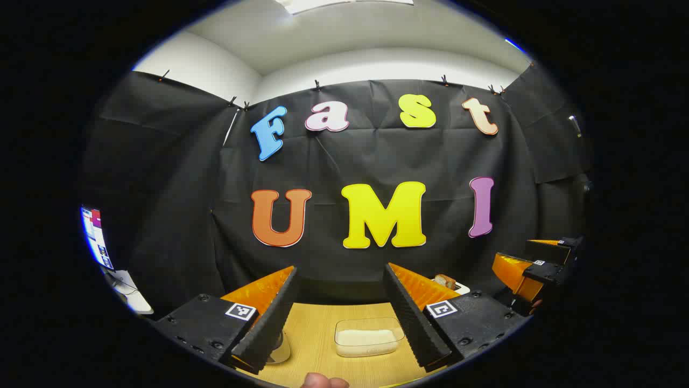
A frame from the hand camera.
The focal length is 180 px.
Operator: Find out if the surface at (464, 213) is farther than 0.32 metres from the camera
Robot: yes
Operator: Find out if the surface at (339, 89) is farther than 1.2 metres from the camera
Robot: no
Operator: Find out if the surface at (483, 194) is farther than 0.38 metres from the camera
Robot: yes
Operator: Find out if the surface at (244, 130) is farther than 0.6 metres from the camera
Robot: yes
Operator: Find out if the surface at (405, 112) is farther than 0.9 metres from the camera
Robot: no
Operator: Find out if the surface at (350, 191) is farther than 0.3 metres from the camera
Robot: yes
